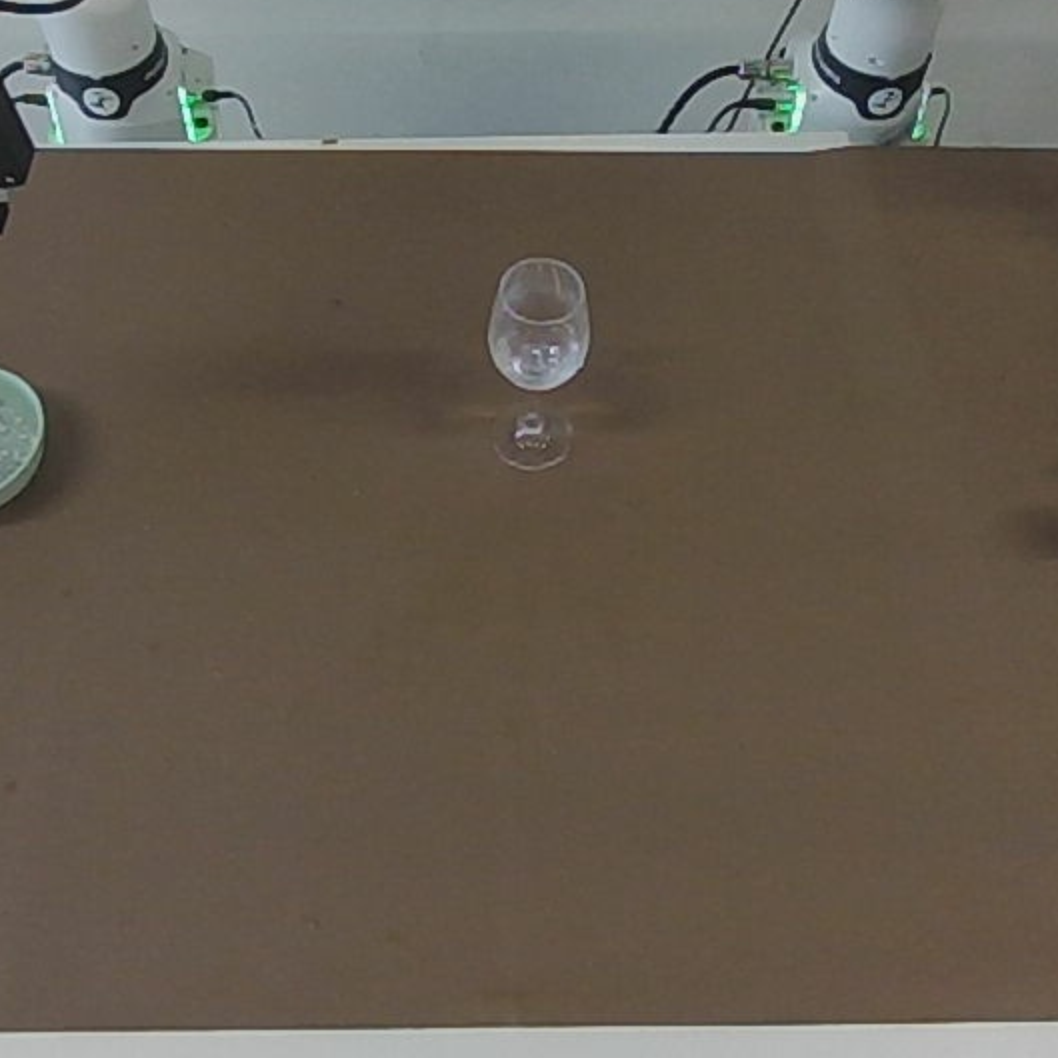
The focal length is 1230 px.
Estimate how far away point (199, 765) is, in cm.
87.8
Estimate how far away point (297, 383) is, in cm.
107.4
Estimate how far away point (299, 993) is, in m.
0.792
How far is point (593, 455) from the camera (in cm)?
103.9
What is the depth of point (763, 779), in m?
0.879
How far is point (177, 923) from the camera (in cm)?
81.8
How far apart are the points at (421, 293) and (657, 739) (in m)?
0.461
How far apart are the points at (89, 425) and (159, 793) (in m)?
0.330
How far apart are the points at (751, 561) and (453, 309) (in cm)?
35.4
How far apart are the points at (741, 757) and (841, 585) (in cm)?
16.8
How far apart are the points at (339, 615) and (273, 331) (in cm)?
28.8
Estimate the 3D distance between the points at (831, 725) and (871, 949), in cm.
15.3
